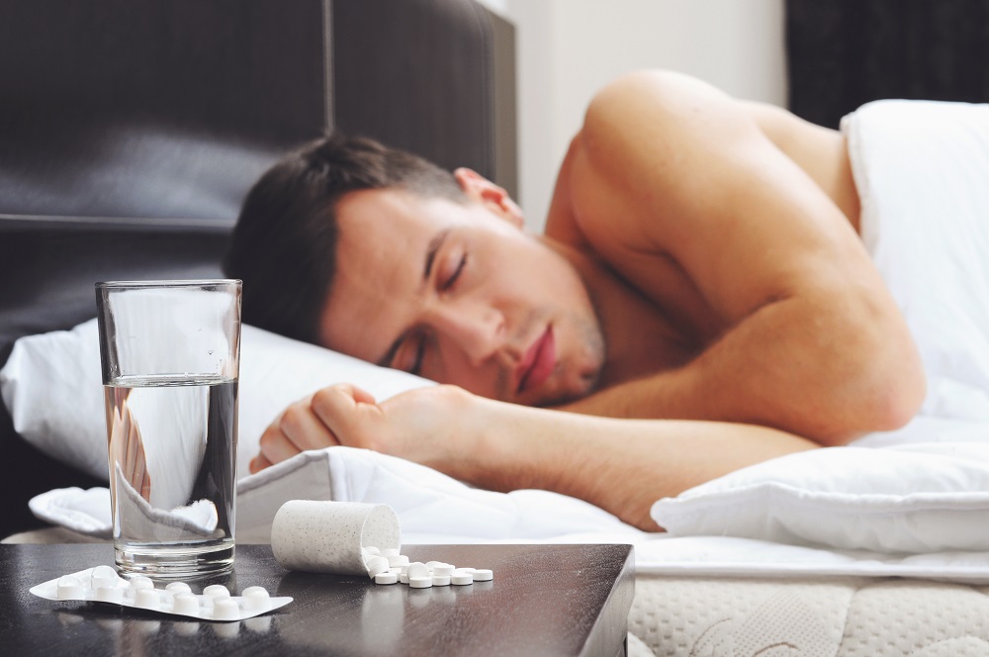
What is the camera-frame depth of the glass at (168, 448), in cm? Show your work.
Edges: (168, 280), (168, 578)
Real span across the line of sight ~ 14.5 cm
Span in the image = 578 - 280 = 298 px
Focal length ~ 2060 px
Depth = focal length * real span / span in the image = 2060 * 14.5 / 298 = 100.2 cm
